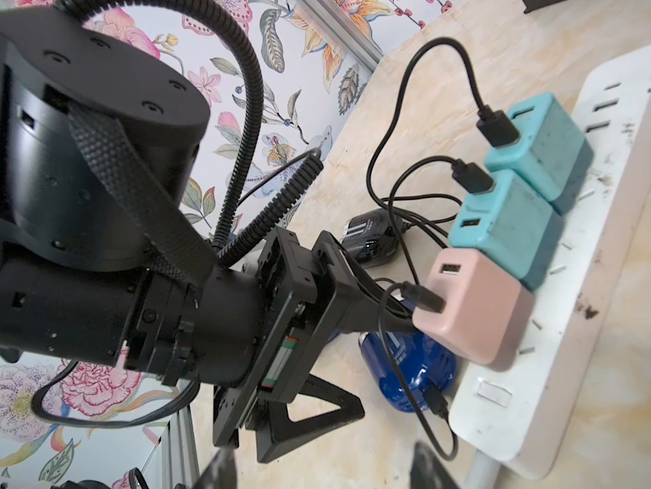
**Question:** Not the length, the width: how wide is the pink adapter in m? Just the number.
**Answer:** 0.052

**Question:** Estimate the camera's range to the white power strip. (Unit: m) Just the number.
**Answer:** 0.175

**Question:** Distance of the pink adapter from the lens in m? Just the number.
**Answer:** 0.162

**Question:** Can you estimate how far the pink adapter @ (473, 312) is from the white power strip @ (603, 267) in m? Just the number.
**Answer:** 0.071

